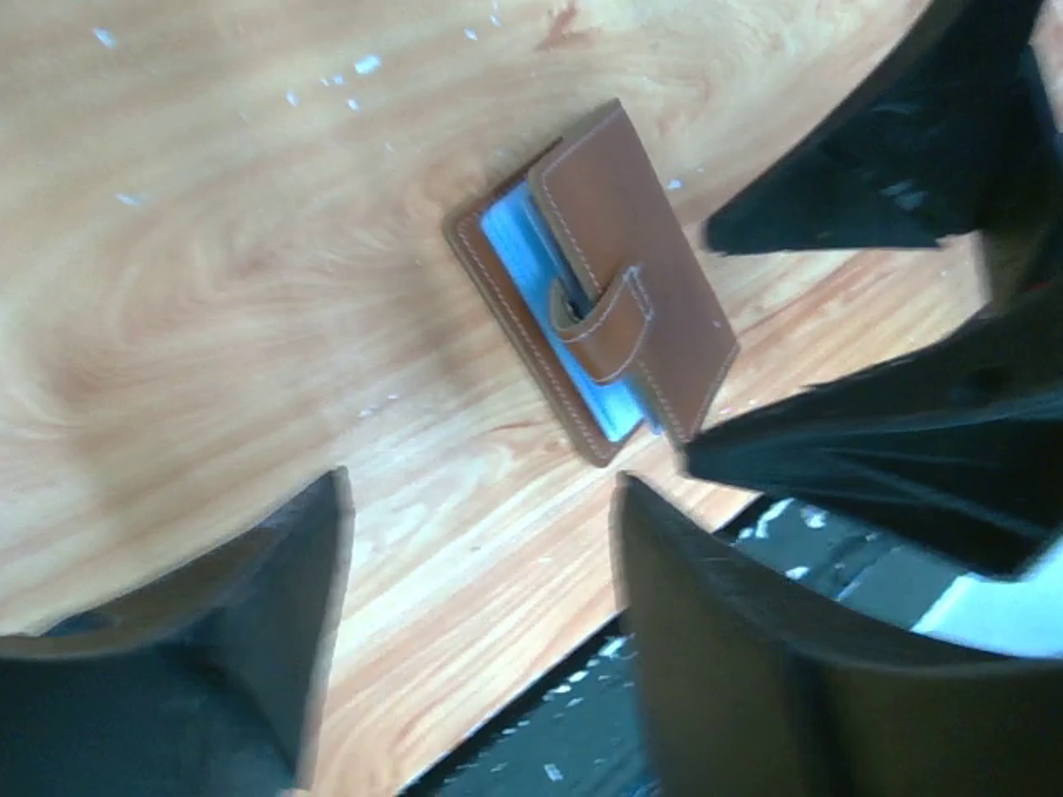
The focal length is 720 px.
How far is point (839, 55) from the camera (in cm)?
31.9
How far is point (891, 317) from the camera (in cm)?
35.0
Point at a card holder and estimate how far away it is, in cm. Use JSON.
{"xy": [628, 331], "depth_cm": 21.7}
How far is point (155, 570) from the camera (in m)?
0.20
